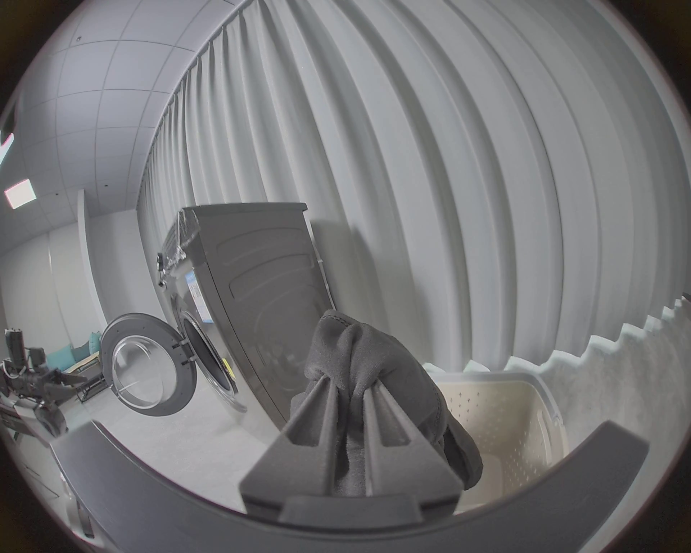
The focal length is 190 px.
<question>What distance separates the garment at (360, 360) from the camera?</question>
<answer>87 millimetres</answer>
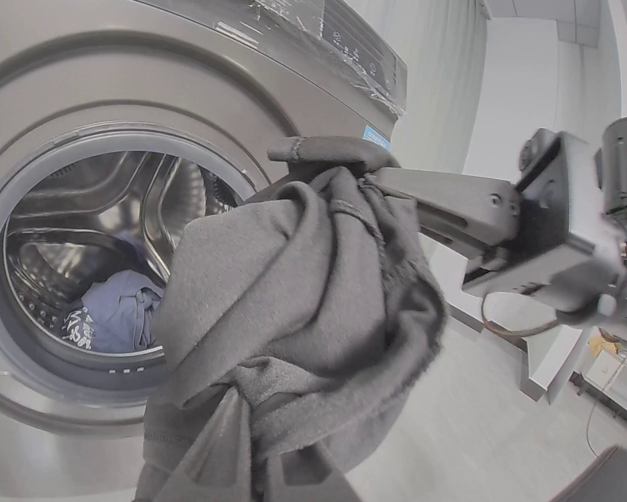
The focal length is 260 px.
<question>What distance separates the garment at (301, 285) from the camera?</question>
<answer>87 millimetres</answer>
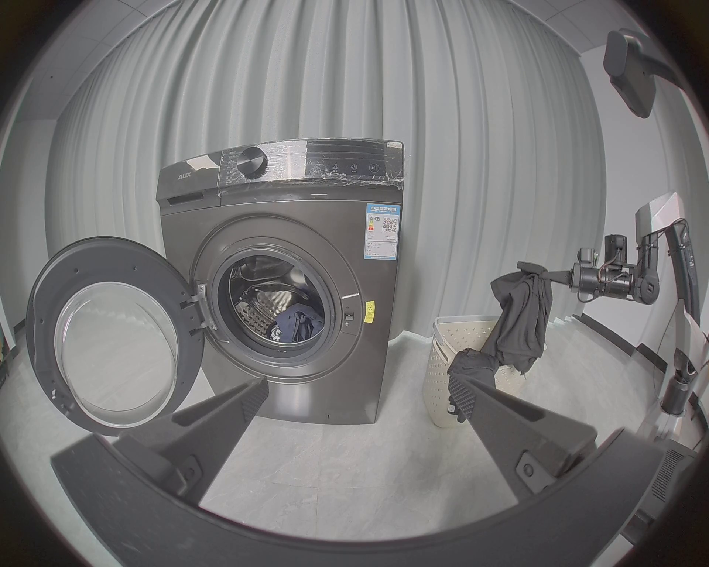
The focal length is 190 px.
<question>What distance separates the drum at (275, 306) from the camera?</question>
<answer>757 millimetres</answer>
